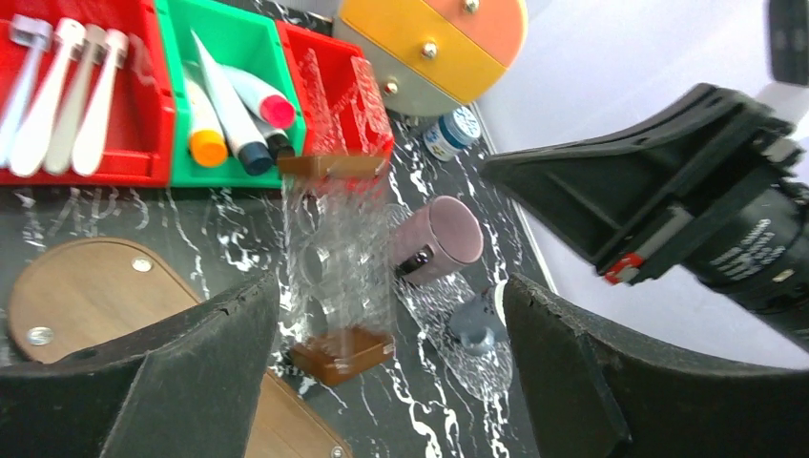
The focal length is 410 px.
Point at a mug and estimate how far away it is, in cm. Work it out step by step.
Pixel: (436, 247)
Endpoints: (418, 210), (449, 273)
Apparent size = √((449 − 418)² + (273 − 210)²) = 70 px
Physical size ≈ 8.0 cm
Distance from the camera = focal length × physical size ÷ apparent size = 410 × 8.0 ÷ 70 = 46.9 cm
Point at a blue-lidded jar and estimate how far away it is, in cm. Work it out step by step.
Pixel: (456, 131)
Endpoints: (428, 150), (475, 117)
Apparent size = √((475 − 428)² + (150 − 117)²) = 57 px
Physical size ≈ 9.0 cm
Distance from the camera = focal length × physical size ÷ apparent size = 410 × 9.0 ÷ 57 = 64.7 cm
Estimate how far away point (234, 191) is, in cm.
42.2
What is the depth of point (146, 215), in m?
0.36
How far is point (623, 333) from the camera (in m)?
0.09
